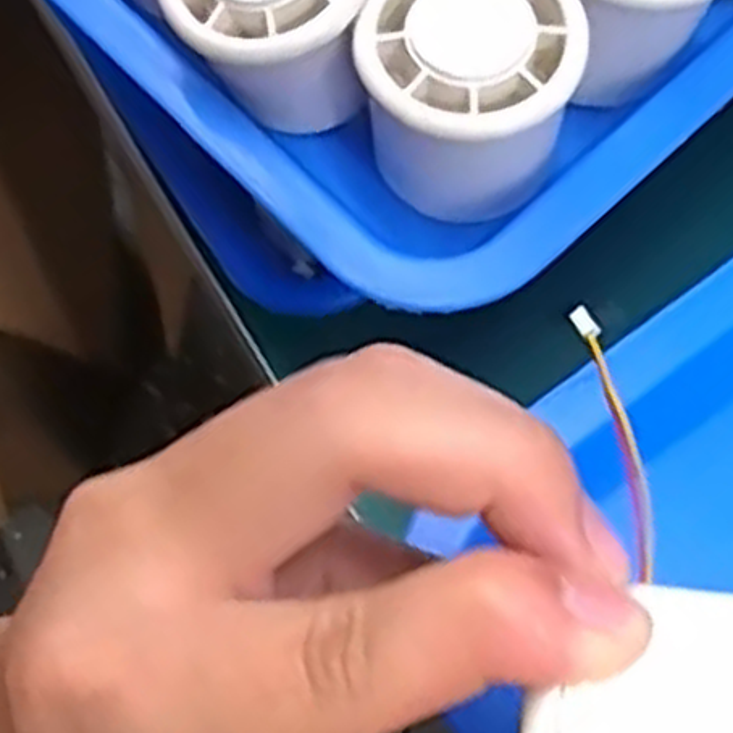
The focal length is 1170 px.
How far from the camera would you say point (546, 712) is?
0.510 feet

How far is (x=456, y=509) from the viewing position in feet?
0.54

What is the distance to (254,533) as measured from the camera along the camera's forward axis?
0.549 feet

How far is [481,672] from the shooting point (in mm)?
155

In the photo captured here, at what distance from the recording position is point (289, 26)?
11.39 inches

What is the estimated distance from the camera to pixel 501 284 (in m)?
0.29

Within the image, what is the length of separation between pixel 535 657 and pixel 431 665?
1.3cm

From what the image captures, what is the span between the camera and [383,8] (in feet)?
0.95

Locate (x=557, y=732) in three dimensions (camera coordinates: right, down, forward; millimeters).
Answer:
(25, 48, 155)

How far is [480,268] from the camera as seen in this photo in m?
0.29

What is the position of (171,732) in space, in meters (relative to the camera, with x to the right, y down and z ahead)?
(-0.027, 0.050, 0.163)

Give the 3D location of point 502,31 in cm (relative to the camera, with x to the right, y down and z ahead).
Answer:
(3.4, -8.3, 28.4)

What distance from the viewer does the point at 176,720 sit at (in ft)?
0.53
